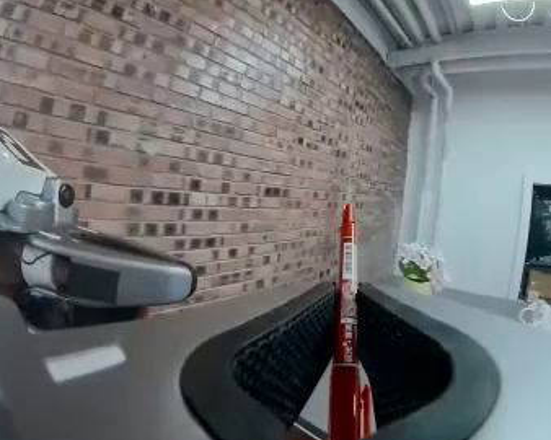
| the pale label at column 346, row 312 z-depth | 0.11 m |
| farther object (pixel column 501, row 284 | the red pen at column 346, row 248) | pixel column 501, row 284 |
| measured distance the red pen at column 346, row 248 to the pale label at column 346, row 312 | 0.03 m |
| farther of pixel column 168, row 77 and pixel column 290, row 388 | pixel column 168, row 77 |
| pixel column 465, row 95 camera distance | 1.83 m |
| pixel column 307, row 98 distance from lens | 1.30 m |
